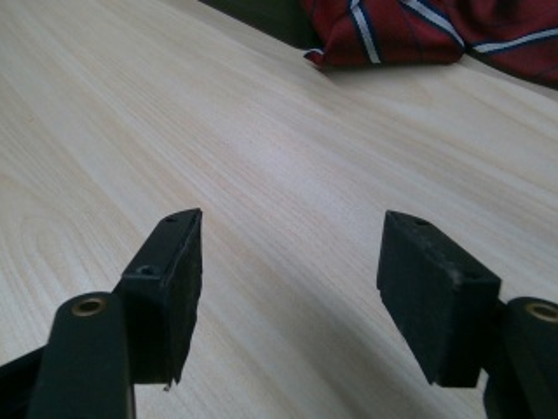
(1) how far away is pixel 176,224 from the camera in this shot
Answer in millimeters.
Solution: The depth is 92 millimeters.
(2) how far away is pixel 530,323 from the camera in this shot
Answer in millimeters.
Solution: The depth is 63 millimeters.
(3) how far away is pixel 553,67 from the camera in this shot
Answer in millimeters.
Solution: The depth is 168 millimeters.
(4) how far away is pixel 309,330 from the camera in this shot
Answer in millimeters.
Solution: The depth is 138 millimeters.
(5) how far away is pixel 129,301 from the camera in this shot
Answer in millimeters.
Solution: The depth is 69 millimeters.
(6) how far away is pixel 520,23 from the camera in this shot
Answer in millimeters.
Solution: The depth is 184 millimeters.
